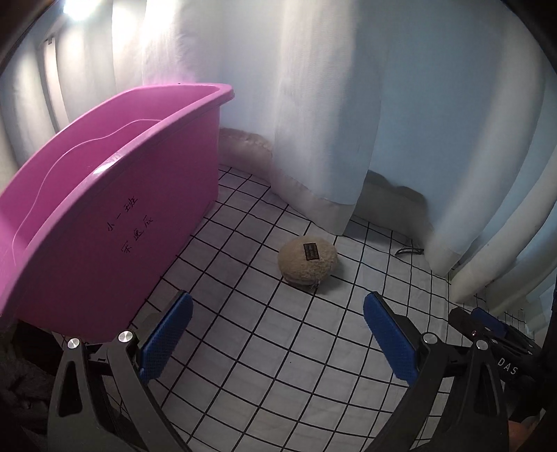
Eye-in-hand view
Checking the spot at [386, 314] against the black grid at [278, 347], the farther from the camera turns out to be the black grid at [278, 347].
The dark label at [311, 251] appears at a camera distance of 25.8 centimeters.
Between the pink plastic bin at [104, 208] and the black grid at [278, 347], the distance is 22.4 centimeters.
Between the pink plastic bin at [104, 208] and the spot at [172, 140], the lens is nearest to the pink plastic bin at [104, 208].
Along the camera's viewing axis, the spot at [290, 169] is 30.0 centimeters out.
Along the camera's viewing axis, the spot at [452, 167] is 21.7 centimeters out.
